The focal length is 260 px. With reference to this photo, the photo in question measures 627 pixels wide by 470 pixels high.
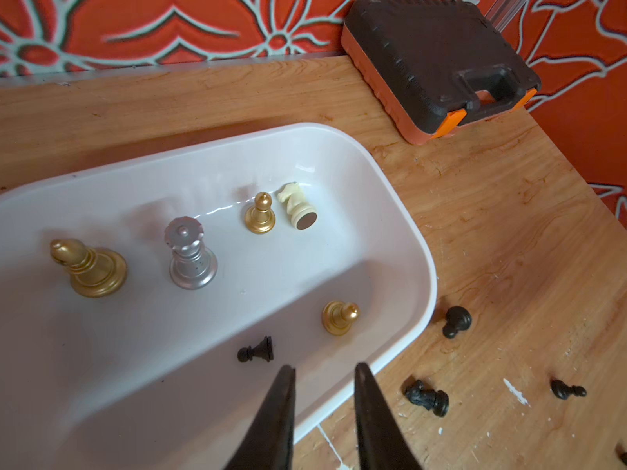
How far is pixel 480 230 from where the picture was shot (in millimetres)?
304

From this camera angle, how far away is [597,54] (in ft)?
1.348

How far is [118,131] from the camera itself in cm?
22.7

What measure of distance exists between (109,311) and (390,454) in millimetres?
189

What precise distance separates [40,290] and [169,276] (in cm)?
6.7

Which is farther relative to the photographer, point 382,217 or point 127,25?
point 127,25

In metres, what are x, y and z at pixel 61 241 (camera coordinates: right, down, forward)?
(-0.126, 0.003, 0.137)

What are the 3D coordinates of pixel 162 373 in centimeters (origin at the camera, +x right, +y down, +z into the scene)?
(-9.5, 8.2, 17.2)

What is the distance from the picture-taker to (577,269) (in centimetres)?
32.7

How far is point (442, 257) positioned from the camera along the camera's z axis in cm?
27.3

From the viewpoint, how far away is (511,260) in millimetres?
299

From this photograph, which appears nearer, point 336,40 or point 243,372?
point 243,372

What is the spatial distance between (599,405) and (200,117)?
0.477m

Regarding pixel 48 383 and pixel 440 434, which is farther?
pixel 440 434

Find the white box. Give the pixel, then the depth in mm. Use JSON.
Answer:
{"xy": [429, 260], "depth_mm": 185}

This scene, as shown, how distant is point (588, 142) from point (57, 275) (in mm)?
741

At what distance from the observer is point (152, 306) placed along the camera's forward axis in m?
0.184

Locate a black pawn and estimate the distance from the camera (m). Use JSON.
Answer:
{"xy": [255, 351], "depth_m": 0.185}

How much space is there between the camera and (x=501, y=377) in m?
0.240
